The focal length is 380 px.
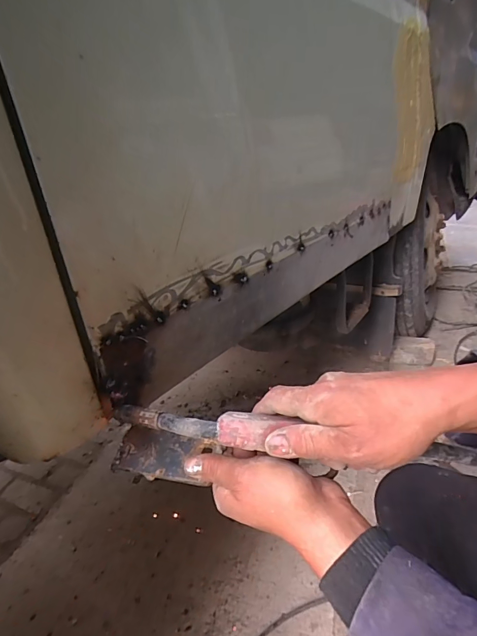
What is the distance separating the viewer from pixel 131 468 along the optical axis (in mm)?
368

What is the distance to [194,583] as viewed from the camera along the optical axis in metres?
0.827

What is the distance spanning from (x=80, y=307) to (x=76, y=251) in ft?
0.164

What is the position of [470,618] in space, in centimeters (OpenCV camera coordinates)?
(15.2, 19.7, 24.7)

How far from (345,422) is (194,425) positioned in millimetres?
128

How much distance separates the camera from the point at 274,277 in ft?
1.882

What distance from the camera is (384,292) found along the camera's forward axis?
1095 mm

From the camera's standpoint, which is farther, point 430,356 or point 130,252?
point 430,356

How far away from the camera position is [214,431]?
1.063 ft

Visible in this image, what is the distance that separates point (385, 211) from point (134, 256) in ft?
2.200

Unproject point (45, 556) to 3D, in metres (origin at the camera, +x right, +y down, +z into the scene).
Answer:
(-0.515, 0.638, 1.008)

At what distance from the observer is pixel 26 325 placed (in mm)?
308

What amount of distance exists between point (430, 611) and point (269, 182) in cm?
158.6

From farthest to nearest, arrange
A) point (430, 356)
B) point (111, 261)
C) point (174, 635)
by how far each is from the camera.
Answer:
point (430, 356)
point (174, 635)
point (111, 261)

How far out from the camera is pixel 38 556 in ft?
3.330

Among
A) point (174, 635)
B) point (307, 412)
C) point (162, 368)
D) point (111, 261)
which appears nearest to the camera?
point (307, 412)

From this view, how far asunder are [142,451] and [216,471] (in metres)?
0.091

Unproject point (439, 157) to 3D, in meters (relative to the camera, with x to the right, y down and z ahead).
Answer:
(0.785, -0.626, 1.474)

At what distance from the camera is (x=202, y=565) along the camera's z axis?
854 millimetres

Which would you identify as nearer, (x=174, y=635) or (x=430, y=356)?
(x=174, y=635)

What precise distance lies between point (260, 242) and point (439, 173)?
1375 mm

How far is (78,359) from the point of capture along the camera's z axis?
35.3 centimetres
